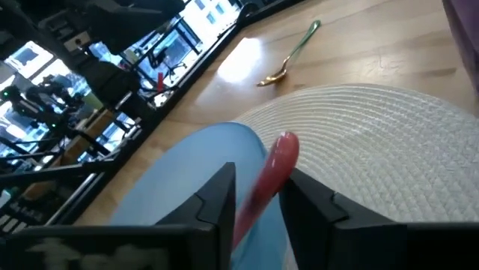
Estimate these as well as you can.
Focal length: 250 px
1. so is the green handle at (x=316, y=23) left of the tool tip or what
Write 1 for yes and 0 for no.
0
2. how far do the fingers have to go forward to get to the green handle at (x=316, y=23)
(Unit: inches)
That'd be 13.0in.
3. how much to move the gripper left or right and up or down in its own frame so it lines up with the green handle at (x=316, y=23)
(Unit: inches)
It's 4.5in to the right and 3.3in up in the gripper's frame.
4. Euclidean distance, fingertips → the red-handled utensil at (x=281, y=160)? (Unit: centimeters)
About 2.6cm straight-line.
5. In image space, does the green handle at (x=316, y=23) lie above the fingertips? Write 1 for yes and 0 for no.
1.
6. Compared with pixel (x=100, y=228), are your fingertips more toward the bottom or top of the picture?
The fingertips are closer to the top edge than pixel (x=100, y=228).
